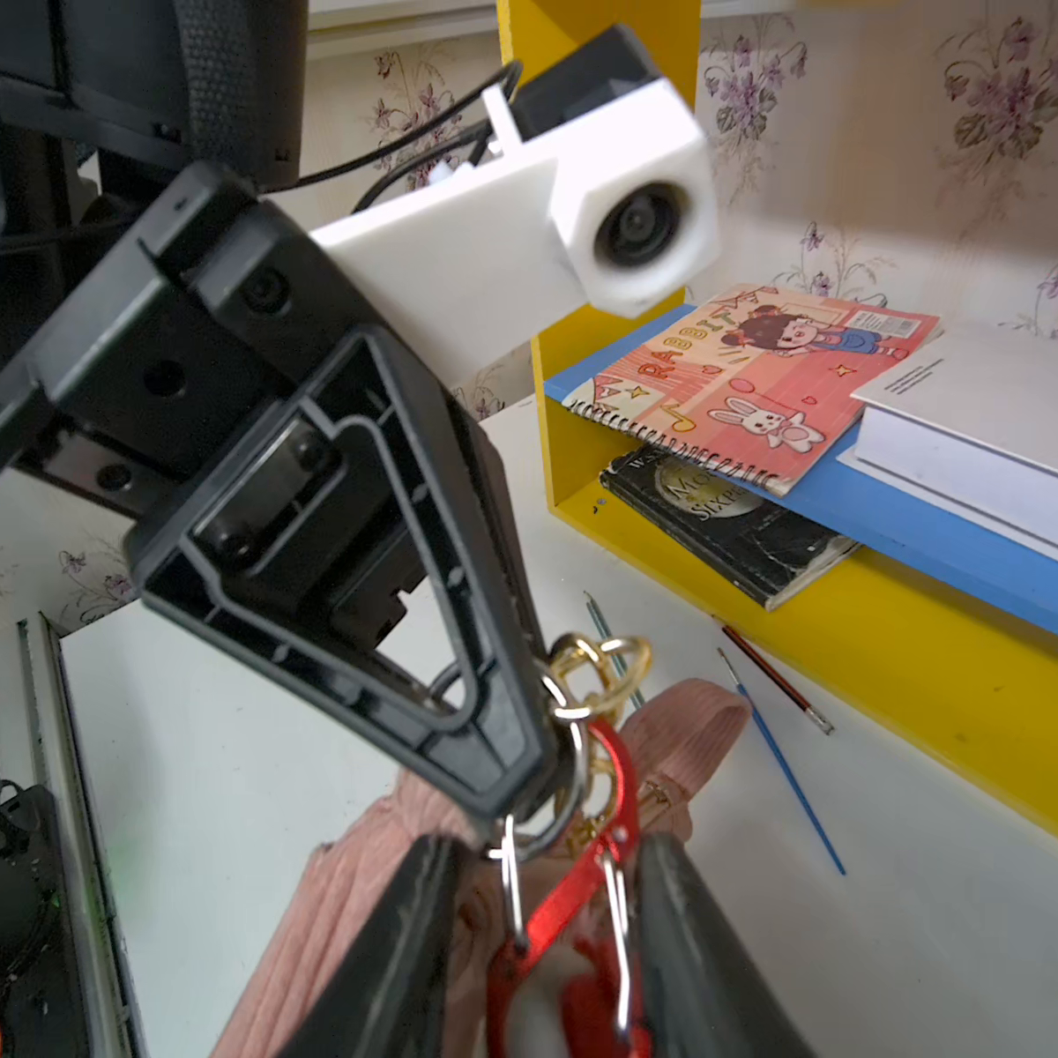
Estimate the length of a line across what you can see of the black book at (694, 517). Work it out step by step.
True size ≈ 21.9 cm
Edges: (601, 471), (815, 578)
Apparent size = sqrt((815 - 601)^2 + (578 - 471)^2) = 239 px
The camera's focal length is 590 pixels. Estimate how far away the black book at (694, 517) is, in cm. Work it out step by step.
Depth = focal length * true size / apparent size = 590 * 21.9 / 239 = 54.1 cm
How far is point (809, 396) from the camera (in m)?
0.440
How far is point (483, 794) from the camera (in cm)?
8.9
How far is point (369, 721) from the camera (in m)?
0.098
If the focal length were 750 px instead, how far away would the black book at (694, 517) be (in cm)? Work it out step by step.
Depth = focal length * true size / apparent size = 750 * 21.9 / 239 = 68.7 cm
